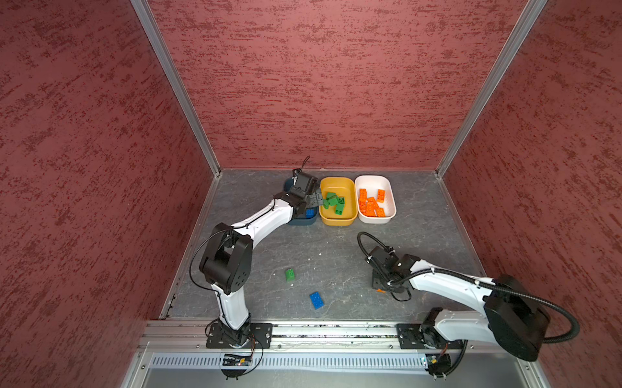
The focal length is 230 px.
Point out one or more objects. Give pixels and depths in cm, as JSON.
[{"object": "orange long lego brick", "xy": [379, 212], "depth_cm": 104.6}, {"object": "yellow plastic bin", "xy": [344, 187], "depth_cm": 113.9}, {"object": "white plastic bin", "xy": [373, 184], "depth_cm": 112.5}, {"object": "teal plastic bin", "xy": [302, 216], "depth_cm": 102.0}]
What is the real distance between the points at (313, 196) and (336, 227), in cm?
24.5
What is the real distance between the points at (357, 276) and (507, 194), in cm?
61.5
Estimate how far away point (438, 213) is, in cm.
107.0
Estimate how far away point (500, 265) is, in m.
0.87
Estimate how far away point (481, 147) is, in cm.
97.2
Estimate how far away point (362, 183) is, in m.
1.12
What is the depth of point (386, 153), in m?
1.19
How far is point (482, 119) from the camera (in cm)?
96.4
